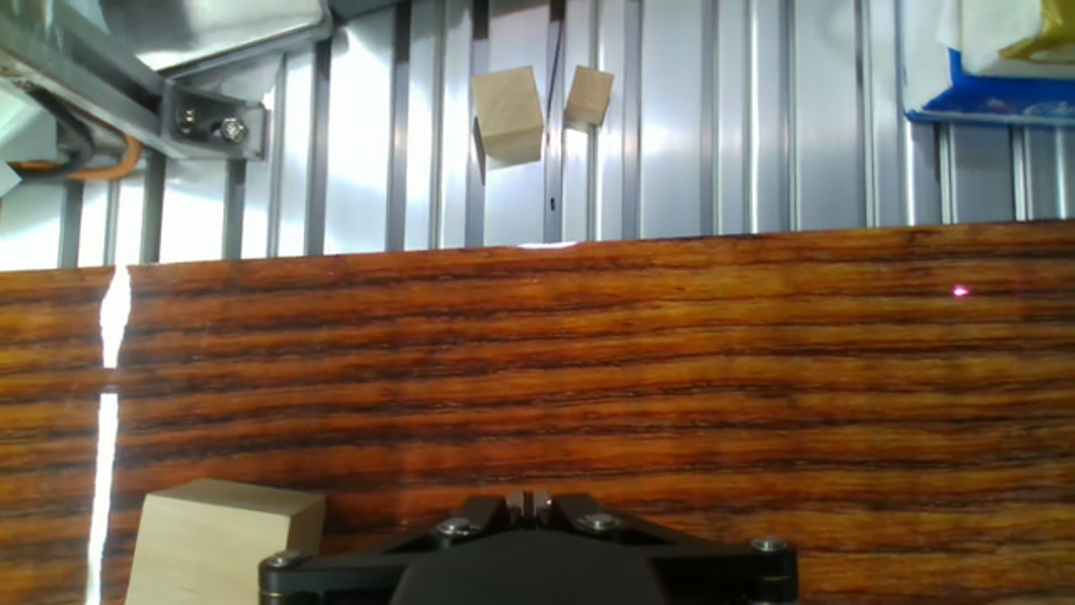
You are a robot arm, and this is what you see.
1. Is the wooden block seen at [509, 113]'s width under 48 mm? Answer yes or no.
yes
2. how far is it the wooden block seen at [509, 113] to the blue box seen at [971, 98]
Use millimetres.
Looks like 220 mm.
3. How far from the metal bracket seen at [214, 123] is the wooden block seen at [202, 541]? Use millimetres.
It comes to 196 mm.
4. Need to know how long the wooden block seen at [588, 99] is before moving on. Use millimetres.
Probably 31 mm.
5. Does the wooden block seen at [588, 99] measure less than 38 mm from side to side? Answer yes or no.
yes
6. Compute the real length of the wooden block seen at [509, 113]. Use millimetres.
I'd say 46 mm.
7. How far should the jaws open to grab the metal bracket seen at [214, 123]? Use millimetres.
Maybe 28 mm.
